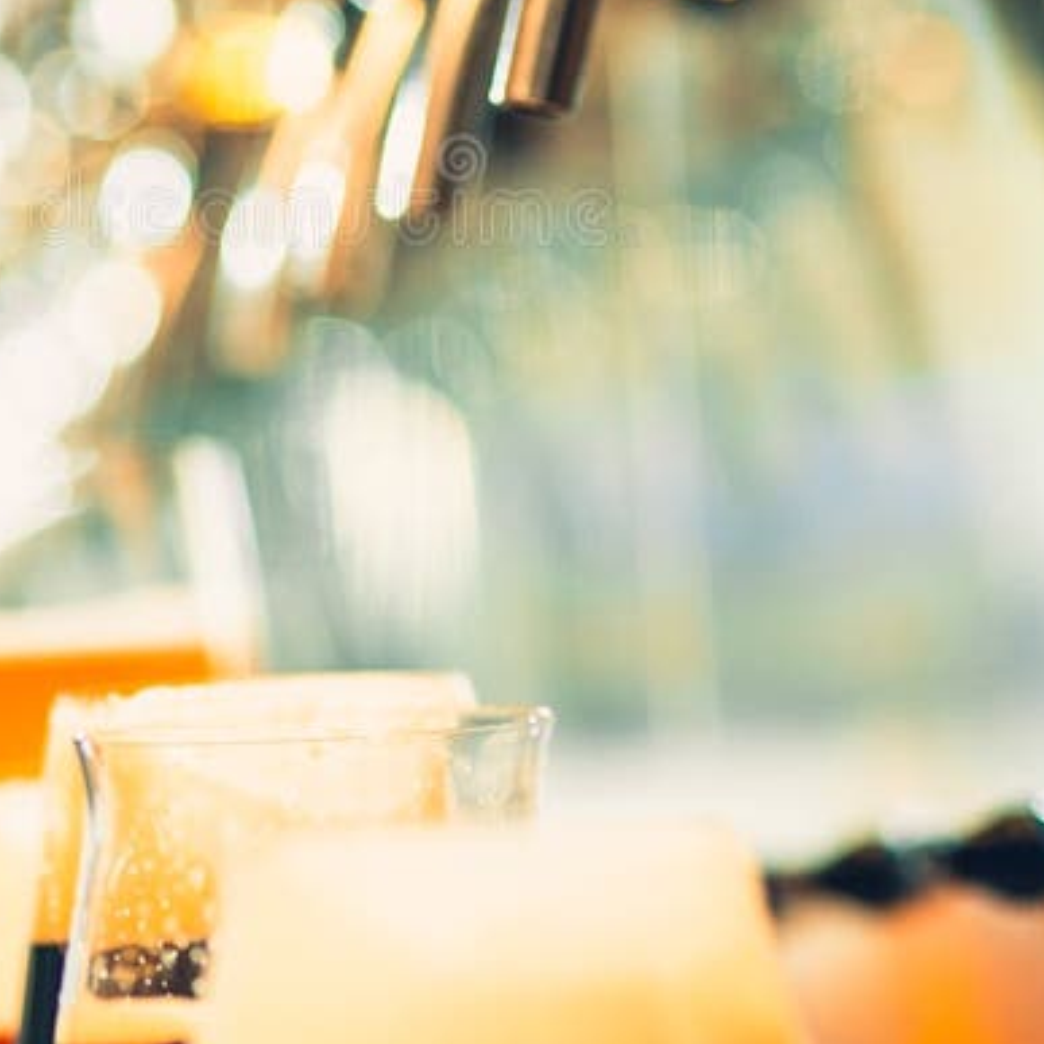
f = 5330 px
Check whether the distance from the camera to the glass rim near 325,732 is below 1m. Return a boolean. true
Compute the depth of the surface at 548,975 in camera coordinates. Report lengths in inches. 25.4in
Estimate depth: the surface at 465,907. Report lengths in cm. 64.9cm
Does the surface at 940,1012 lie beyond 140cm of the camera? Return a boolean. false
